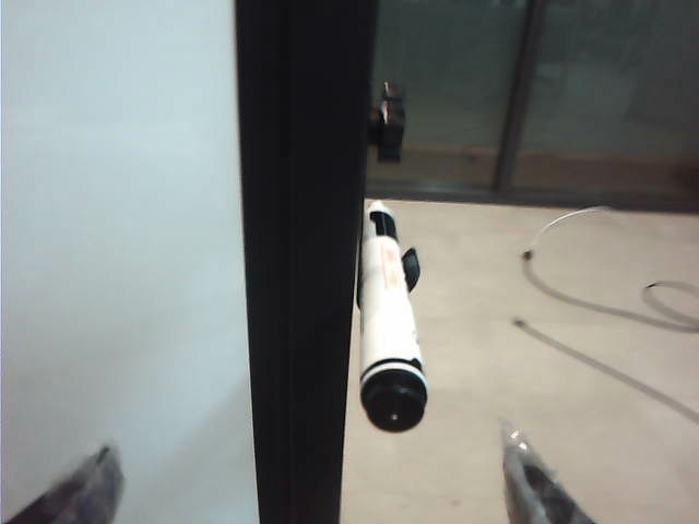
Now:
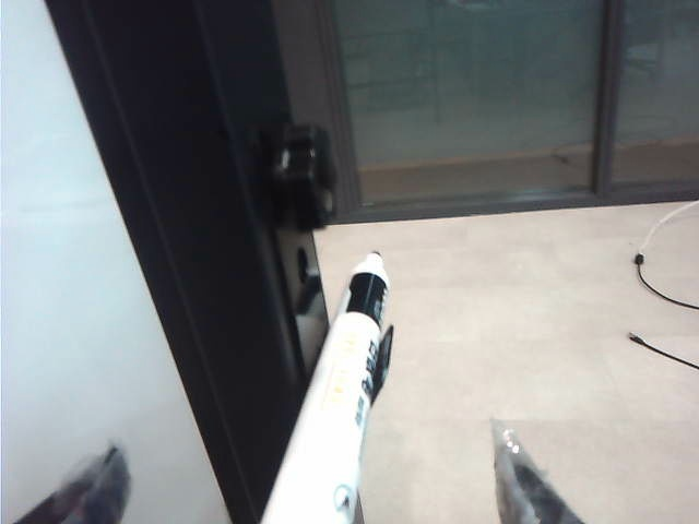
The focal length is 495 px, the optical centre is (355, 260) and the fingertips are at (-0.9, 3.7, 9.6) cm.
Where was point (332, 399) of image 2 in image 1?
[391, 285]
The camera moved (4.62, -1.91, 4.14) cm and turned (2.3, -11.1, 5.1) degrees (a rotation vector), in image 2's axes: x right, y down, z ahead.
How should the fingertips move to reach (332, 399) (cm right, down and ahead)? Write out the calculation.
In image 1: (391, 285)
Lens distortion: small
With the camera's turn undone = (391, 285) rotated by (-2.3, 11.1, -5.1) degrees = (493, 298)
Parallax in x = 493 − 332 = 161 px
Pixels from centre = 493 − 355 = 138 px
Depth = (focal length × move right − pixels from centre × move ahead) ÷ parallax = (495 × 4.62 − 138 × 4.14) ÷ 161 = (2286.9 − 571.32) ÷ 161 = 1715.58 ÷ 161 = 10.7 cm
Right of the camera = (x − centre x) × depth ÷ focal length = (332 − 355) × 10.7 ÷ 495 = -0.5 cm
Down from the camera = (y − centre y) × depth ÷ focal length = (399 − 260) × 10.7 ÷ 495 = 3.0 cm
From the fingertips = (right, down, depth) − fingertips = (-0.5, 3.0, 10.7) − (-0.9, 3.7, 9.6) = (0.4, -0.7, 1.1) cm
If I closed now, would that point be between the fingertips? maybe
